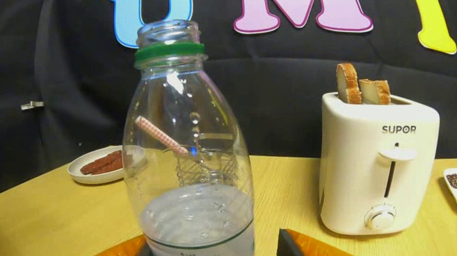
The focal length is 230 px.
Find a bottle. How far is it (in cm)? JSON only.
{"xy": [186, 159], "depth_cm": 8.6}
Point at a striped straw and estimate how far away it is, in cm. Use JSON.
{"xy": [142, 122], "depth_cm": 8.5}
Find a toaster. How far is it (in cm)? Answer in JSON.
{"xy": [378, 136], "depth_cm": 16.9}
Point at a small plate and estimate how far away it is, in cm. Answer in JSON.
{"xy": [96, 177], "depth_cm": 42.0}
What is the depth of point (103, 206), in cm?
33.4
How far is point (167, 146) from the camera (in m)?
0.09
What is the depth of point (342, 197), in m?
0.20
